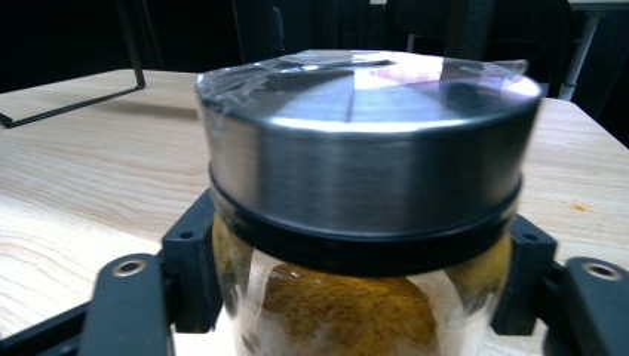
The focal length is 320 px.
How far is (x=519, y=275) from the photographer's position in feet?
0.238

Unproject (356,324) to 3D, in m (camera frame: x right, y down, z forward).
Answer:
(0.008, 0.027, 0.059)

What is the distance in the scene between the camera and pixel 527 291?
0.241 ft

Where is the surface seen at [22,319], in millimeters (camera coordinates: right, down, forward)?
(-149, 73, 165)

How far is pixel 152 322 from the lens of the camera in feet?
0.173

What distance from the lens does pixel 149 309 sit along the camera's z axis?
55mm

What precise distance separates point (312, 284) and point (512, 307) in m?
0.050

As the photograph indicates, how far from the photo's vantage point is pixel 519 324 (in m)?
0.075

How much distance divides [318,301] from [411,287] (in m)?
0.017

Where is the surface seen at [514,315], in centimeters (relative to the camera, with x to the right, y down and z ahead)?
(4.7, 3.2, 7.5)

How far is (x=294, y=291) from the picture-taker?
6.0 cm

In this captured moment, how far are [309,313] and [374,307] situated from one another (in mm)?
12

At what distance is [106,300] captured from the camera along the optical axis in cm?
5.7

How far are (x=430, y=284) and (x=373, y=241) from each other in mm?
15

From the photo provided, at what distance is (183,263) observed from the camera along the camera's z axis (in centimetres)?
7.2

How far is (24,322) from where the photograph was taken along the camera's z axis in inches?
6.41
